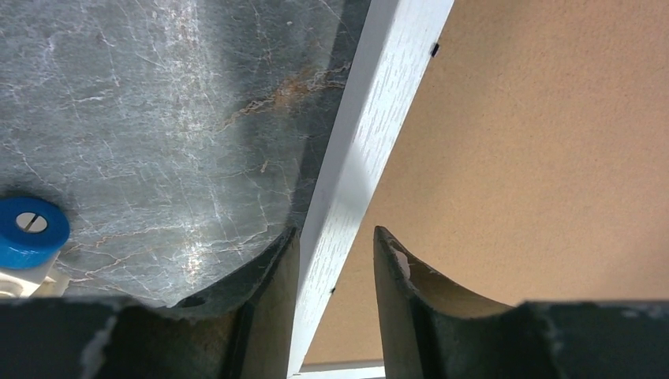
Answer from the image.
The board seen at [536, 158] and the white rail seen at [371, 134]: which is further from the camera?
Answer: The board, by depth.
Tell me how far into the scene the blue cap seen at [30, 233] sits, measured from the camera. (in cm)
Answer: Approximately 13.1 centimeters.
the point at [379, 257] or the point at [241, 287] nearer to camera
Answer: The closer one is the point at [241, 287].
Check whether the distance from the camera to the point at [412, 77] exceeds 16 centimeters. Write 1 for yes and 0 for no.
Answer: 0
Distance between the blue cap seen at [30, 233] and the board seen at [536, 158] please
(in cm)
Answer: 22.3 centimeters
